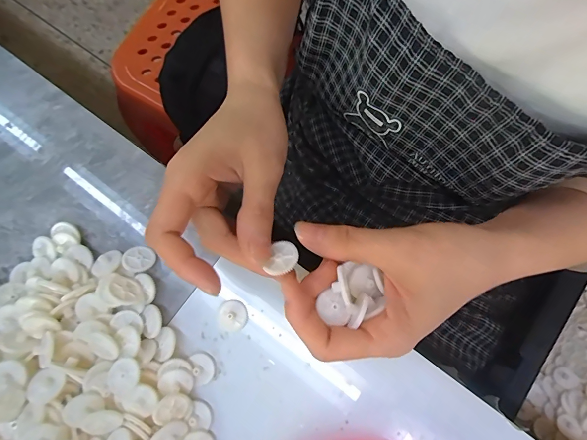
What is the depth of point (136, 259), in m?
0.251
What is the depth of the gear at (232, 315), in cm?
24.7
